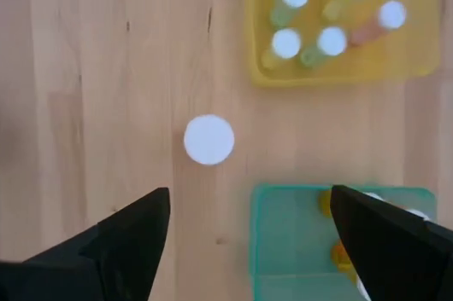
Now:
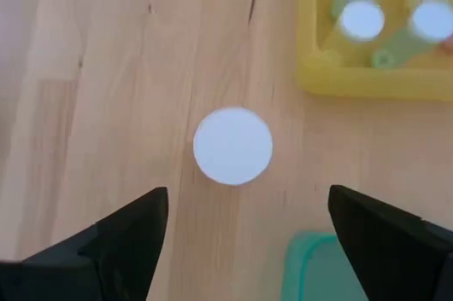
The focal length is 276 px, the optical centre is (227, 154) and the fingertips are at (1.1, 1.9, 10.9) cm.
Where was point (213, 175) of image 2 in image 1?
[200, 161]
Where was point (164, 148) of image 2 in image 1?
[157, 138]
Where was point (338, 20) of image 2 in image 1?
[272, 43]
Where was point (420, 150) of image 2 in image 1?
[335, 120]
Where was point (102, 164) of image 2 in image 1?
[114, 156]
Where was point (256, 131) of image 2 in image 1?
[223, 131]
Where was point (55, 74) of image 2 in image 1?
[61, 87]
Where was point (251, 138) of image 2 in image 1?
[221, 134]
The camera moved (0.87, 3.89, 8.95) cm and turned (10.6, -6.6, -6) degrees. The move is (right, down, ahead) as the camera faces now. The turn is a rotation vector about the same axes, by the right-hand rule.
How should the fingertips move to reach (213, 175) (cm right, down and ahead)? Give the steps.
Match in image 1: (200, 161)
Lens distortion: small
Without the rotation = (200, 161) rotated by (-10.6, 6.6, 6) degrees = (228, 211)
Parallax in y = 211 - 175 = 36 px
Pixels from centre = 211 - 154 = 57 px
Depth = (focal length × move down - pixels from centre × move ahead) / parallax = (276 × 3.89 - 57 × 8.95) / 36 = (1073.64 - 510.15) / 36 = 563.49 / 36 = 15.7 cm
Right of the camera = (x - centre x) × depth / focal length = (213 - 227) × 15.7 / 276 = -0.8 cm
Down from the camera = (y - centre y) × depth / focal length = (175 - 154) × 15.7 / 276 = 1.2 cm
From the fingertips = (right, down, depth) - fingertips = (-0.8, 1.2, 15.7) - (1.1, 1.9, 10.9) = (-1.9, -0.7, 4.8) cm
Between the fingers? no
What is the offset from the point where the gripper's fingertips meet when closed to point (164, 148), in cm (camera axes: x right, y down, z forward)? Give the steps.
Match in image 1: (157, 138)
Lens distortion: small
Without the rotation = (157, 138) rotated by (-10.6, 6.6, 6) degrees = (189, 184)
Parallax in y = 184 - 148 = 36 px
Pixels from centre = 184 - 154 = 30 px
Depth = (focal length × move down - pixels from centre × move ahead) / parallax = (276 × 3.89 - 30 × 8.95) / 36 = (1073.64 - 268.5) / 36 = 805.14 / 36 = 22.4 cm
Right of the camera = (x - centre x) × depth / focal length = (164 - 227) × 22.4 / 276 = -5.1 cm
Down from the camera = (y - centre y) × depth / focal length = (148 - 154) × 22.4 / 276 = -0.5 cm
From the fingertips = (right, down, depth) - fingertips = (-5.1, -0.5, 22.4) - (1.1, 1.9, 10.9) = (-6.2, -2.4, 11.5) cm
Between the fingers? no
